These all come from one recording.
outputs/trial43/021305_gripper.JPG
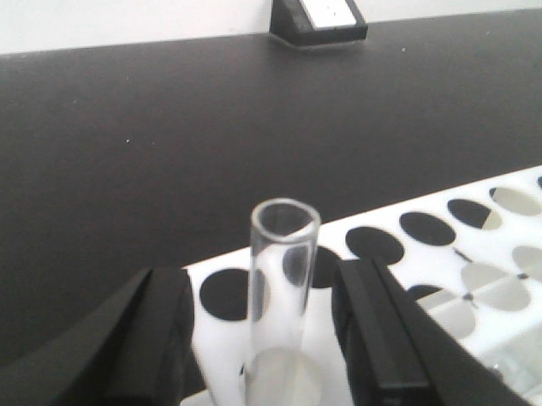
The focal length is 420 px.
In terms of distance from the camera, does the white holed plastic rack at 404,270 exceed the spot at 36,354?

Yes

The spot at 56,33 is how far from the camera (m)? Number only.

0.560

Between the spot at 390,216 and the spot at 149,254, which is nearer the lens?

spot at 390,216

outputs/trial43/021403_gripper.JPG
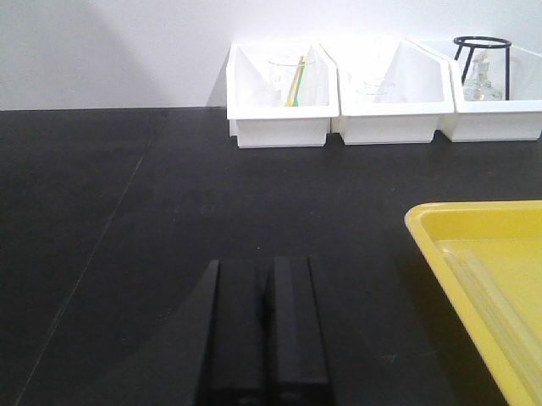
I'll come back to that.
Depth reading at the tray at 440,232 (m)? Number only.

0.403

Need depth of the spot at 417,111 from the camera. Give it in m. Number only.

0.576

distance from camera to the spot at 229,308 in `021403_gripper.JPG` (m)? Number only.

0.092

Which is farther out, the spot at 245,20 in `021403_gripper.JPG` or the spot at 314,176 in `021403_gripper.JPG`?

spot at 245,20 in `021403_gripper.JPG`

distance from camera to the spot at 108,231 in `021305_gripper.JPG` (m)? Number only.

0.302

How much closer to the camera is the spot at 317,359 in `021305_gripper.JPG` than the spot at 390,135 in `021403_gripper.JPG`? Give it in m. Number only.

0.483

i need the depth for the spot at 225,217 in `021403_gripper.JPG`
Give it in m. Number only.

0.454

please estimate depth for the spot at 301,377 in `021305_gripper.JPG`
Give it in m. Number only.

0.126

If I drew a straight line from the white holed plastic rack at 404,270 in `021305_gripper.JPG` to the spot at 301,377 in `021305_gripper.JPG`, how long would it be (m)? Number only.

0.060

